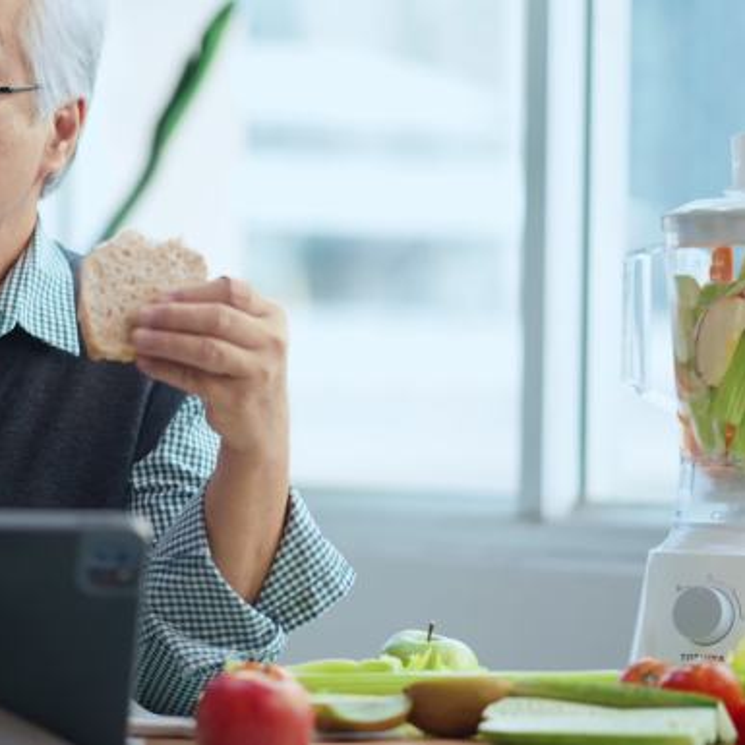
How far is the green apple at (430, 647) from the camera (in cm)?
209.4
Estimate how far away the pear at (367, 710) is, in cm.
193.4
